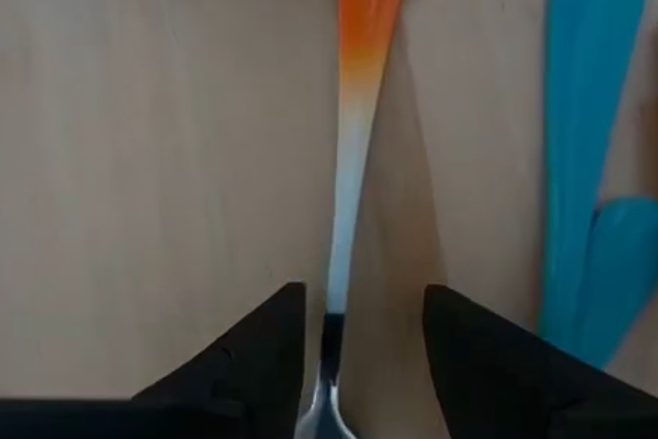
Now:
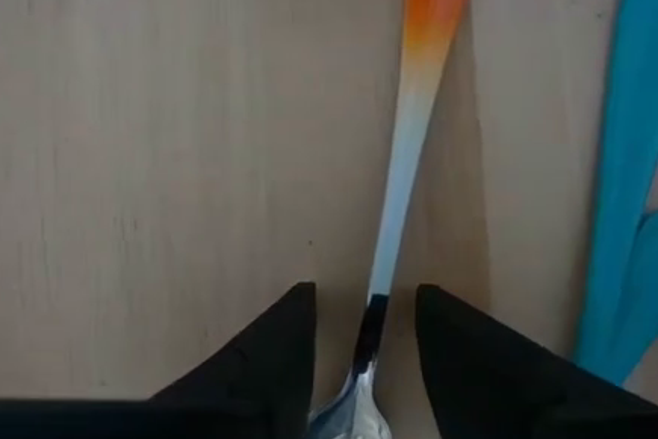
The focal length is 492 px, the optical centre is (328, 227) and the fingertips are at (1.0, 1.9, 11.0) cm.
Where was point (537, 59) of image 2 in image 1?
[473, 66]
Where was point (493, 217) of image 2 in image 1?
[445, 225]
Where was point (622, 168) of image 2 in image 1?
[568, 164]
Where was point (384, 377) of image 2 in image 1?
[349, 394]
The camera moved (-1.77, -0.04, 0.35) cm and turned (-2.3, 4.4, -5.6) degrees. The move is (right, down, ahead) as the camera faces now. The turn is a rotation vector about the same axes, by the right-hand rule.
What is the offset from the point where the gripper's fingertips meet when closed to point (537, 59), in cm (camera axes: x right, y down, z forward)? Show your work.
Same point in image 1: (473, 66)
Lens distortion: small
With the camera's turn undone = (473, 66) rotated by (2.3, -4.4, 5.6) degrees = (450, 61)
Parallax in x = 450 - 537 = -87 px
Pixels from centre = 450 - 328 = 122 px
Depth = (focal length * move right - pixels from centre * move ahead) / parallax = (492 * (-1.77) - 122 * 0.35) / (-87) = (-870.84 - 42.7) / (-87) = -913.54 / (-87) = 10.5 cm
Right of the camera = (x - centre x) * depth / focal length = (537 - 328) * 10.5 / 492 = 4.5 cm
Down from the camera = (y - centre y) * depth / focal length = (59 - 227) * 10.5 / 492 = -3.6 cm
From the fingertips = (right, down, depth) - fingertips = (4.5, -3.6, 10.5) - (1.0, 1.9, 11.0) = (3.5, -5.5, -0.5) cm
Between the fingers? no
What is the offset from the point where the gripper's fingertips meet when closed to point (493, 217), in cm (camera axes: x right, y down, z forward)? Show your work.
Same point in image 1: (445, 225)
Lens distortion: small
With the camera's turn undone = (445, 225) rotated by (2.3, -4.4, 5.6) degrees = (406, 215)
Parallax in x = 406 - 493 = -87 px
Pixels from centre = 406 - 328 = 78 px
Depth = (focal length * move right - pixels from centre * move ahead) / parallax = (492 * (-1.77) - 78 * 0.35) / (-87) = (-870.84 - 27.3) / (-87) = -898.14 / (-87) = 10.3 cm
Right of the camera = (x - centre x) * depth / focal length = (493 - 328) * 10.3 / 492 = 3.5 cm
Down from the camera = (y - centre y) * depth / focal length = (217 - 227) * 10.3 / 492 = -0.2 cm
From the fingertips = (right, down, depth) - fingertips = (3.5, -0.2, 10.3) - (1.0, 1.9, 11.0) = (2.5, -2.1, -0.7) cm
Between the fingers? no
